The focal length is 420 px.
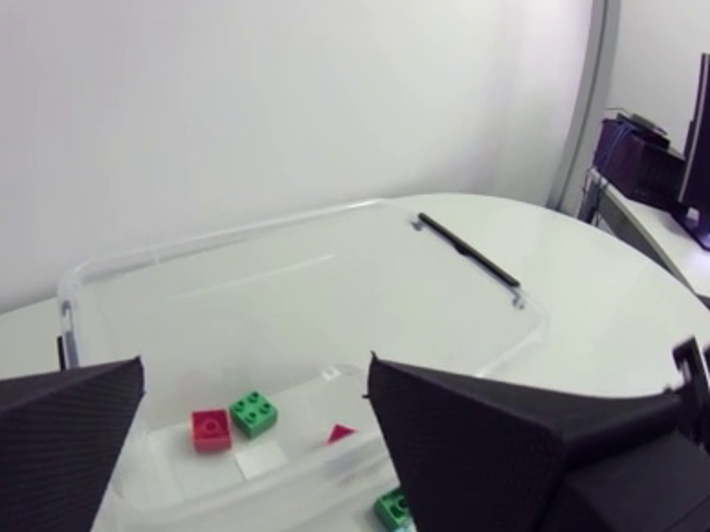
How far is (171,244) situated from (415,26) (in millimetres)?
598

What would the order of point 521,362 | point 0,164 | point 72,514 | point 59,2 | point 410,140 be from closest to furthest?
point 72,514 < point 521,362 < point 59,2 < point 0,164 < point 410,140

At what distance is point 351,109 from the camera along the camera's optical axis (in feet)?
2.08

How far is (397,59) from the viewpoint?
648mm

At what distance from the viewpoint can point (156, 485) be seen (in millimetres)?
279

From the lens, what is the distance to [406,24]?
62.0 centimetres

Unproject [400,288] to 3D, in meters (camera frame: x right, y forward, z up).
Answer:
(0.041, 0.369, -0.020)

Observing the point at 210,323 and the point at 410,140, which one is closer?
the point at 210,323

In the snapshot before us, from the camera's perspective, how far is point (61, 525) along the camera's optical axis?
5.1 centimetres

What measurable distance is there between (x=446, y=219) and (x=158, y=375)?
59.4 centimetres

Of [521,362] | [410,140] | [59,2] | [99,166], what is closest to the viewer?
[521,362]

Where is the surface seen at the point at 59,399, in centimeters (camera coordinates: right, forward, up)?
(-4.9, 5.5, -2.4)

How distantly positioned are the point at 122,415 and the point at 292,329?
11.15 inches

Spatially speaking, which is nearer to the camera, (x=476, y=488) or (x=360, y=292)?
(x=476, y=488)

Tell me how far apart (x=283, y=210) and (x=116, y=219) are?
0.27 meters

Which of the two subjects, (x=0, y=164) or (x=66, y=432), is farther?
(x=0, y=164)

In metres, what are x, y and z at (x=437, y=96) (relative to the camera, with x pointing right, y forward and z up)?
(0.177, 0.769, 0.329)

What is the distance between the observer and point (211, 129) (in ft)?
1.60

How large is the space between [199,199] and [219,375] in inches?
11.16

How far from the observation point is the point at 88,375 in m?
0.07

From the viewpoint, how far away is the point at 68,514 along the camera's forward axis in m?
0.05

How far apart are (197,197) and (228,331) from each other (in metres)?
0.27

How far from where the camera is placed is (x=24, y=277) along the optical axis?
39.4cm
